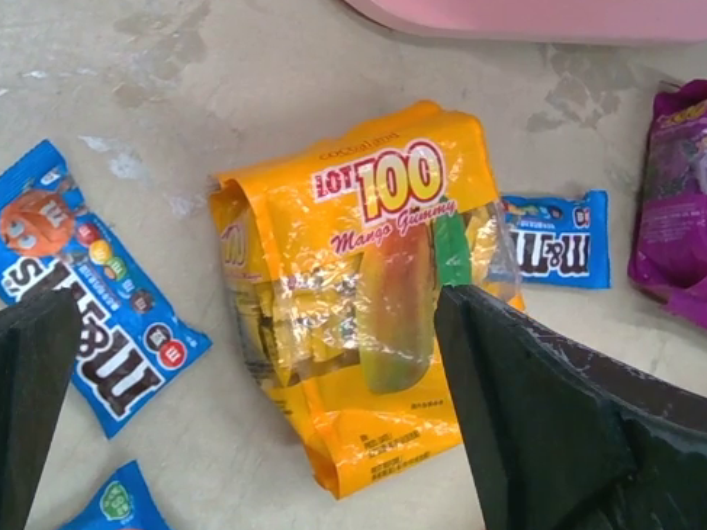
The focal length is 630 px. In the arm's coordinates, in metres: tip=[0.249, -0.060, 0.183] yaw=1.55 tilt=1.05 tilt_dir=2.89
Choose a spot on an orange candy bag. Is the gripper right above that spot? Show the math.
Orange candy bag: at (357, 224)
Going straight down, the gripper lands at: (144, 302)
Offset right in the picture ≈ 0.083 m
Offset up in the picture ≈ 0.035 m
Picture right, in the arm's axes = (cos(yaw), sin(yaw)) = (cos(1.55), sin(1.55)) = (0.021, 1.000)
Picture up, in the arm's axes = (-sin(yaw), cos(yaw)) = (-1.000, 0.021)
Move = offset right · picture right + offset up · picture up = 0.083 · (0.021, 1.000) + 0.035 · (-1.000, 0.021) = (-0.033, 0.084) m
New position = tip + move = (0.249, -0.060) + (-0.033, 0.084) = (0.216, 0.024) m
Length of the move = √((-0.033)² + 0.084²) = 0.090 m
Lined up (within 0.02 m)? 0.090 ≥ 0.02, so no
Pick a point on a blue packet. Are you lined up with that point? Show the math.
Blue packet: at (23, 235)
Going straight down, the gripper lands at: (144, 302)
Offset right in the picture ≈ -0.055 m
Offset up in the picture ≈ 0.028 m
Picture right, in the arm's axes = (cos(yaw), sin(yaw)) = (cos(1.55), sin(1.55)) = (0.021, 1.000)
Picture up, in the arm's axes = (-sin(yaw), cos(yaw)) = (-1.000, 0.021)
Move = offset right · picture right + offset up · picture up = -0.055 · (0.021, 1.000) + 0.028 · (-1.000, 0.021) = (-0.029, -0.054) m
New position = tip + move = (0.249, -0.060) + (-0.029, -0.054) = (0.220, -0.114) m
Length of the move = √((-0.029)² + (-0.054)²) = 0.061 m
Lined up (within 0.02 m)? 0.061 ≥ 0.02, so no
